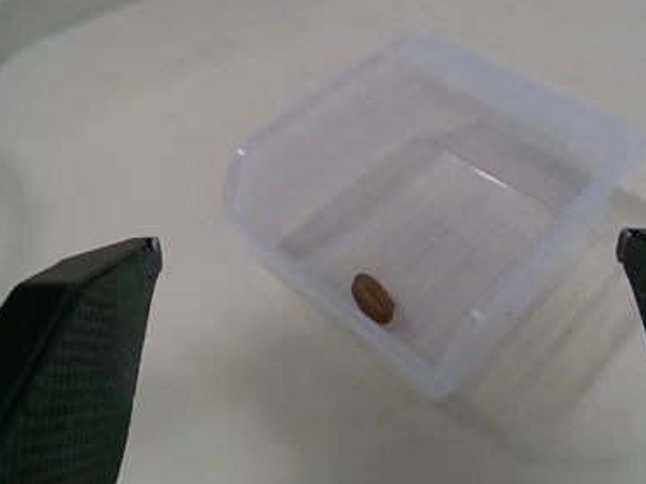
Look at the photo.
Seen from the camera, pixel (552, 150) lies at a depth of 27.6 centimeters.
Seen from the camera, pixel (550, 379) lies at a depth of 21.1 centimeters.
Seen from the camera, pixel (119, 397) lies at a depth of 8.5 centimeters.
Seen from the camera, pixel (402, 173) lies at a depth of 27.7 centimeters.
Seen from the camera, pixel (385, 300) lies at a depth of 23.3 centimeters.
